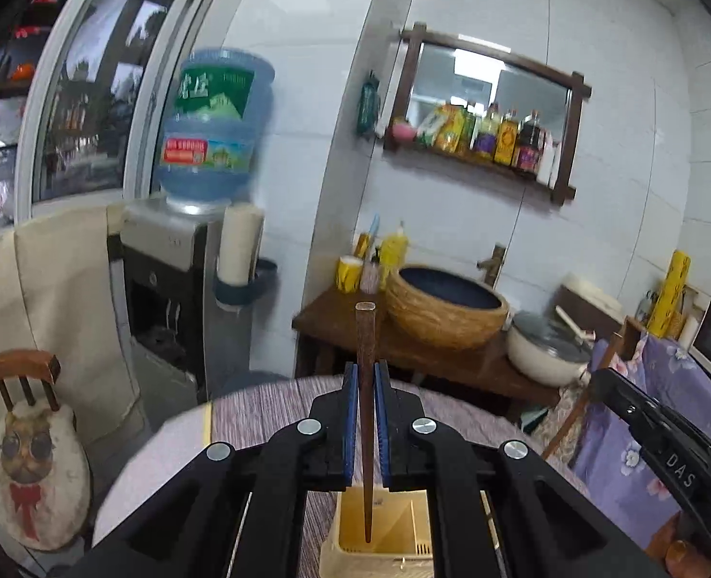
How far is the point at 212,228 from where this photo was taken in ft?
1.908

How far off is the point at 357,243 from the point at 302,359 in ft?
1.536

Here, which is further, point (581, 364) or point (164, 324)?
point (164, 324)

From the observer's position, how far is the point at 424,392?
23.07 inches

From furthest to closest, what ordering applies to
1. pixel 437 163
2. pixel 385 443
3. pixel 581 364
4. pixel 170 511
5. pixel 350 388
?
pixel 437 163
pixel 581 364
pixel 350 388
pixel 385 443
pixel 170 511

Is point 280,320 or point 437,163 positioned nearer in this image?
point 280,320

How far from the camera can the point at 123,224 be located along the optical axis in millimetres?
586

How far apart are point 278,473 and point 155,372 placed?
2.952 feet

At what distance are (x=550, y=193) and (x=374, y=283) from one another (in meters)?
0.735

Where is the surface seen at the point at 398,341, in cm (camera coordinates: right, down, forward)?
(11.4, 14.2, 77.9)

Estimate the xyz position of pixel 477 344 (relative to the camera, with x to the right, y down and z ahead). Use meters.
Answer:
(0.339, 0.154, 0.758)

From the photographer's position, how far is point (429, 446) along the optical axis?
0.232 ft

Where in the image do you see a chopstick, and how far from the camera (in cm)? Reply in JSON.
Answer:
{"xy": [365, 355], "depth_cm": 12.0}

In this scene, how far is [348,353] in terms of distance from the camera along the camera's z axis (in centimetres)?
84.1

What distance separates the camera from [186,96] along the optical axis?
1.583ft

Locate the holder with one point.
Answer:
[378,548]

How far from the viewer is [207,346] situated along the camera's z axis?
0.691 m

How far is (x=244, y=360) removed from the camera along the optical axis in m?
0.927

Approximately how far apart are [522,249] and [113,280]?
1380 mm
